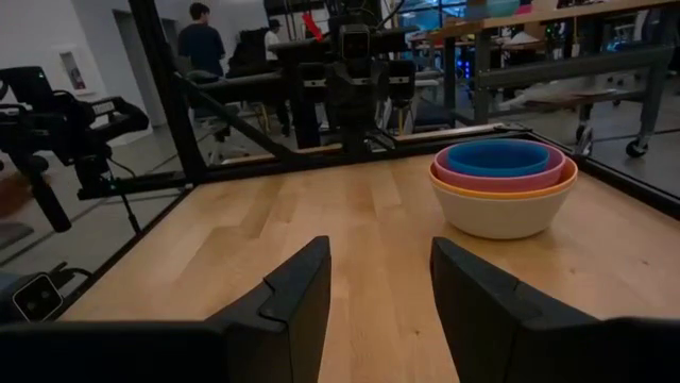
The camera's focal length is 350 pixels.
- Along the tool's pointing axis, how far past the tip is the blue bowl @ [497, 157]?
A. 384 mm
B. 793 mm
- A
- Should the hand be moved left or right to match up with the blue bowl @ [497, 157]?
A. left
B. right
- B
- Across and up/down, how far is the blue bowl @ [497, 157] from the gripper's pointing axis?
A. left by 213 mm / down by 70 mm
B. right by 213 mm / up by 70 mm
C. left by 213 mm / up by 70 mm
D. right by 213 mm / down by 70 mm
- D
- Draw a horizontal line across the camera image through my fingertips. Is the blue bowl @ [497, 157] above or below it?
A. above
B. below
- A
